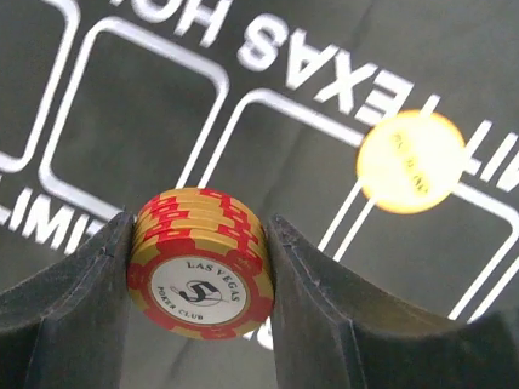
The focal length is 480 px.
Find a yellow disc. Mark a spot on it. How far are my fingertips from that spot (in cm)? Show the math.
Where the fingertips would meet: at (200, 224), depth: about 14.9 cm
Yellow disc: at (411, 161), depth: about 22.3 cm
Ahead = object depth - fingertip depth = 22.3 - 14.9 = 7.4 cm
Right of the fingertips: about 9.9 cm
Down from the fingertips: about -1.9 cm
Straight-line distance = sqrt(ahead^2 + right^2 + down^2) = sqrt(7.4^2 + 9.9^2 + (-1.9)^2) = 12.5 cm
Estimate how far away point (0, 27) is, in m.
0.231
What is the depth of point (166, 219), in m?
0.123
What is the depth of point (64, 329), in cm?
6.7
